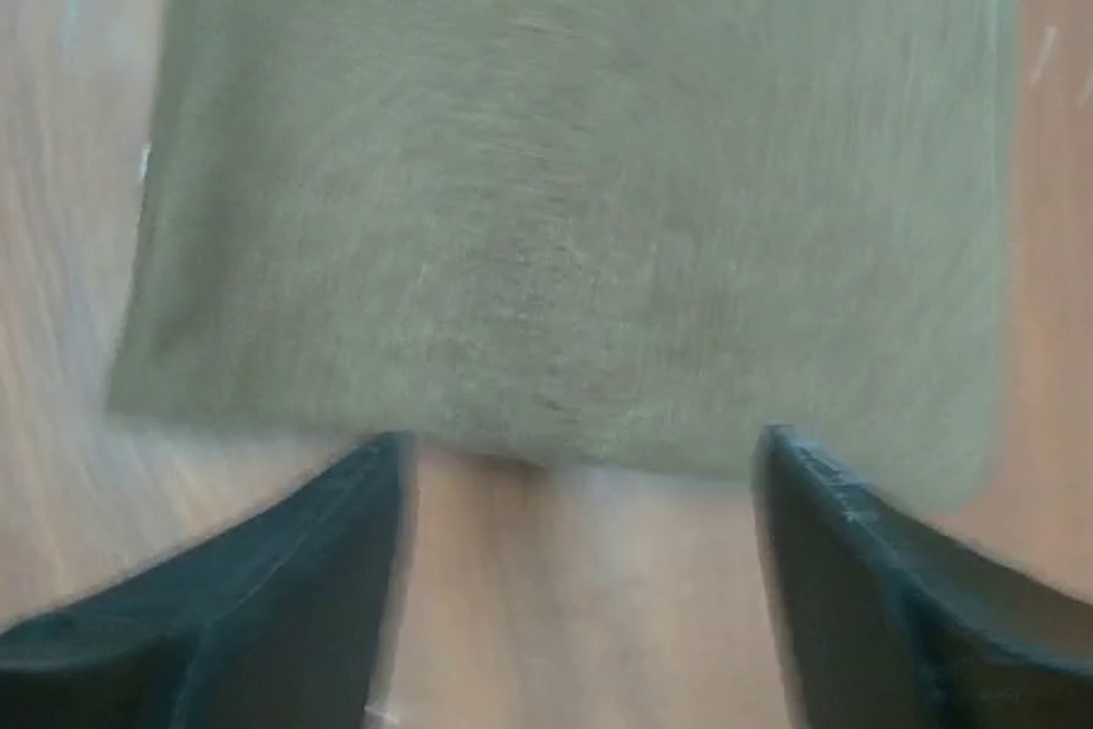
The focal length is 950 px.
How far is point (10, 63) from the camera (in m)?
0.25
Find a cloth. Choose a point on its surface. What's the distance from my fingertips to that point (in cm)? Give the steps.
Where the fingertips would meet: at (582, 452), depth ≈ 14.9 cm
Cloth: at (589, 71), depth ≈ 27.1 cm
Forward = object depth − fingertip depth = 27.1 − 14.9 = 12.2 cm
Right of the fingertips ≈ 0.1 cm
Down from the fingertips ≈ -9.4 cm
Distance = √(forward² + right² + down²) = √(12.2² + 0.1² + (-9.4)²) = 15.4 cm
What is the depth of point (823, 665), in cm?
11.9
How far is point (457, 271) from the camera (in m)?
0.27
